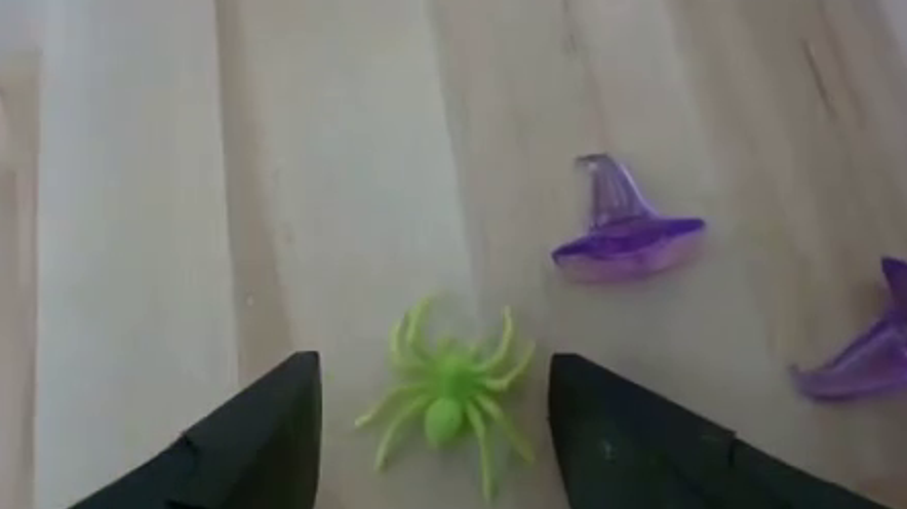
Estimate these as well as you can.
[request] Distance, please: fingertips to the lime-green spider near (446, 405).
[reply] Around 0.006 m to the lime-green spider near (446, 405).
